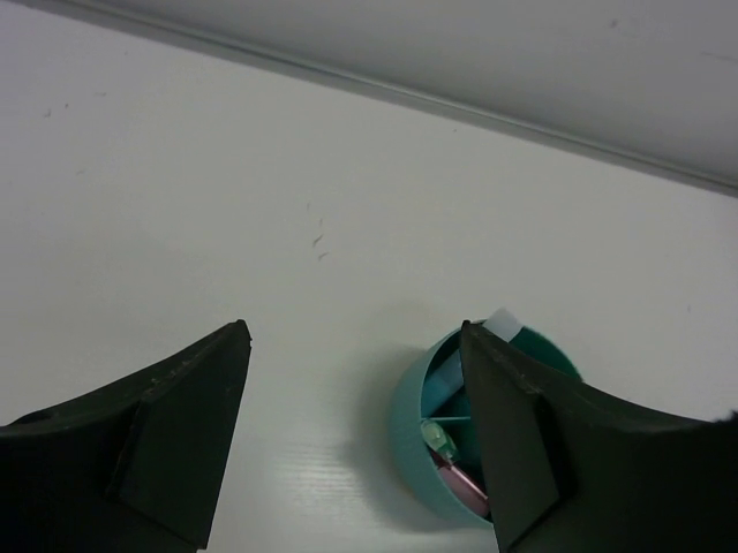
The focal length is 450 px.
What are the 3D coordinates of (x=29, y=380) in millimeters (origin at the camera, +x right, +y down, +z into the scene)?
(-248, 75, 323)

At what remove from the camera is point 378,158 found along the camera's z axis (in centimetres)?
51.4

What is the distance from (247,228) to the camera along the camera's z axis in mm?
428

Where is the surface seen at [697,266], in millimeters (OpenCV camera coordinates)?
(433, -14, 597)

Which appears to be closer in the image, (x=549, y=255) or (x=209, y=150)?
(x=209, y=150)

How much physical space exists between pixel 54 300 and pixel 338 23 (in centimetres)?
43.5

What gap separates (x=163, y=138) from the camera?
1.452 feet

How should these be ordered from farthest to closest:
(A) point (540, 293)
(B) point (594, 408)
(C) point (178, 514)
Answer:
(A) point (540, 293)
(C) point (178, 514)
(B) point (594, 408)

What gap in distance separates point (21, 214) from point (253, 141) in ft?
0.706

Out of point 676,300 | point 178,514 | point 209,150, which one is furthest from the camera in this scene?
point 676,300

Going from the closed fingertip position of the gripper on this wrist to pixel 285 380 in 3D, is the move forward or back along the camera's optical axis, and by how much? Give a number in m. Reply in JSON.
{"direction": "forward", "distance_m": 0.227}

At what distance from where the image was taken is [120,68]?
1.522ft

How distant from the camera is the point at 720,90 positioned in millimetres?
621

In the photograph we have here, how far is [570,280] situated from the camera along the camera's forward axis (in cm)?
52.0

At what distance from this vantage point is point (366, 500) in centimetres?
35.4

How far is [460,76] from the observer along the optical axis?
2.007 ft

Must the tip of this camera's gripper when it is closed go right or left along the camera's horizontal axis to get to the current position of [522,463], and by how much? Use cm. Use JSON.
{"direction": "right", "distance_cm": 3.7}

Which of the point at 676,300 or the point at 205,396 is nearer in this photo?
the point at 205,396

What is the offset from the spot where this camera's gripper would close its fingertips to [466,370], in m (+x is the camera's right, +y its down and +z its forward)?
(0.036, 0.011, -0.007)

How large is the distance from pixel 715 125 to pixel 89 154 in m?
0.830

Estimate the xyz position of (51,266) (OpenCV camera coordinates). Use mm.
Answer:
(-260, -8, 361)

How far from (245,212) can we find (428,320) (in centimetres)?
20.6

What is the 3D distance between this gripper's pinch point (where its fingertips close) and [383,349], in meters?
0.270

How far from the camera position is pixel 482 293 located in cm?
47.5

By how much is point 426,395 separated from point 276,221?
8.61 inches

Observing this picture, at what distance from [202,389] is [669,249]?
656 millimetres

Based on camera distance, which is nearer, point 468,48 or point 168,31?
point 168,31
